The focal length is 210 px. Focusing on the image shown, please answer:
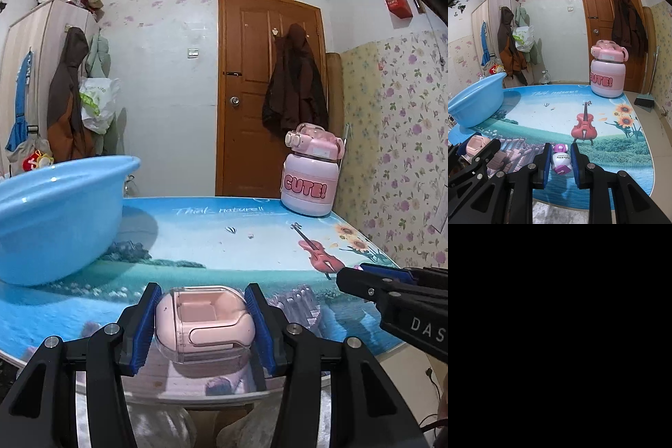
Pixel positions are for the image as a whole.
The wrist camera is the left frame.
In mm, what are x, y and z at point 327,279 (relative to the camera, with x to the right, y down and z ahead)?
(108, 55, 195)

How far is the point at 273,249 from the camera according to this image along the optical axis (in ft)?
0.801

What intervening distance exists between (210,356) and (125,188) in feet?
5.534

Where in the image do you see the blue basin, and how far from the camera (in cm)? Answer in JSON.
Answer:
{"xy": [41, 220], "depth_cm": 10.5}

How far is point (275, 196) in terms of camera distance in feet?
5.739

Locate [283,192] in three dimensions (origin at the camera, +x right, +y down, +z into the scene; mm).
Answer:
(110, -59, 382)

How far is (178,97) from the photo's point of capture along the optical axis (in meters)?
1.359

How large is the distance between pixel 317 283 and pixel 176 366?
0.150 metres

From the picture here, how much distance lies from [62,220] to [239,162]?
1.583m

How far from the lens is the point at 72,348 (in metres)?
0.056

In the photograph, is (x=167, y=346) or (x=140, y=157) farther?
(x=140, y=157)

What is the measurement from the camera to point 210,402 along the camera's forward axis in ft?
0.282

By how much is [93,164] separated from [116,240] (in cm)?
14.2

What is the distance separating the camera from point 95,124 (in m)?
0.952

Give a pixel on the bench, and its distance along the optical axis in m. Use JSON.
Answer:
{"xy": [227, 235], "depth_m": 0.271}

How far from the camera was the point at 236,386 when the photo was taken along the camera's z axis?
9.5 centimetres

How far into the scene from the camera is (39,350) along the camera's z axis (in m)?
0.044

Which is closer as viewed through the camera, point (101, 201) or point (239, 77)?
point (101, 201)

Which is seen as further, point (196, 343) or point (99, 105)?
point (99, 105)

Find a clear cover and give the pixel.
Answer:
(204, 327)
